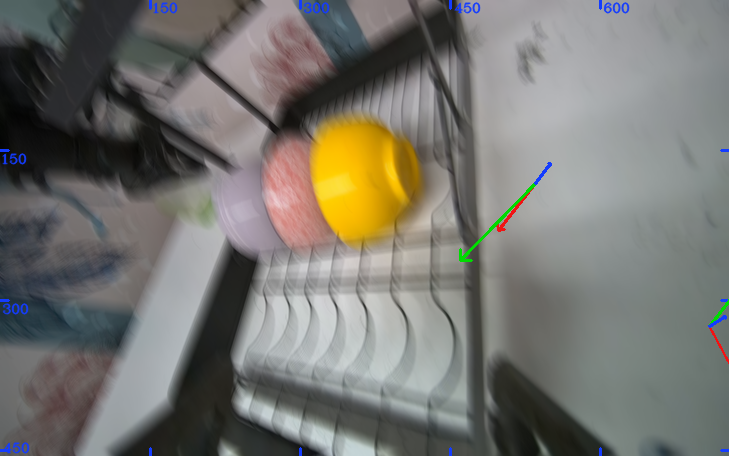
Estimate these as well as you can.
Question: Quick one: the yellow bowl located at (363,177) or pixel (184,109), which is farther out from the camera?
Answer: pixel (184,109)

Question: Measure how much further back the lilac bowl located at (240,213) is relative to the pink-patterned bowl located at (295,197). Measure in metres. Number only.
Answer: 0.040

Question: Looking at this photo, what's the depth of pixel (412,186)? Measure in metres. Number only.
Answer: 0.216

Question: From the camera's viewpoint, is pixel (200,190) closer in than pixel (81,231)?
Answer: yep

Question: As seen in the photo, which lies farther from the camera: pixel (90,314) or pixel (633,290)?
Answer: pixel (90,314)

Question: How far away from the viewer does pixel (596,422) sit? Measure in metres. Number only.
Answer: 0.143

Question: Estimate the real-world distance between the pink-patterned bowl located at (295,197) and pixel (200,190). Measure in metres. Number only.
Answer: 0.337

